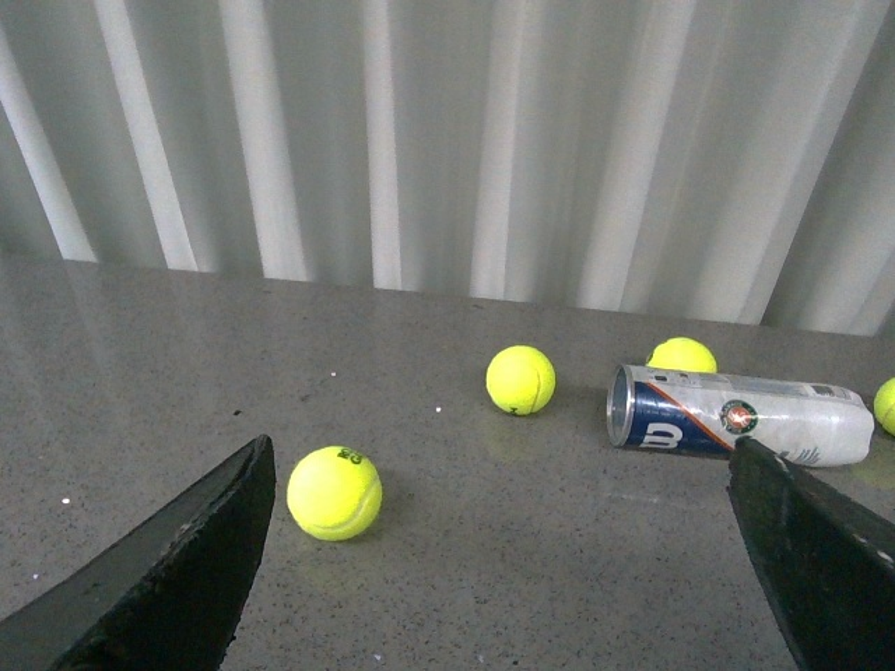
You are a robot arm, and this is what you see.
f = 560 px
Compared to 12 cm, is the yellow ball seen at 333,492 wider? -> No
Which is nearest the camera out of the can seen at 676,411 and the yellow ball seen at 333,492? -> The yellow ball, by the look of it.
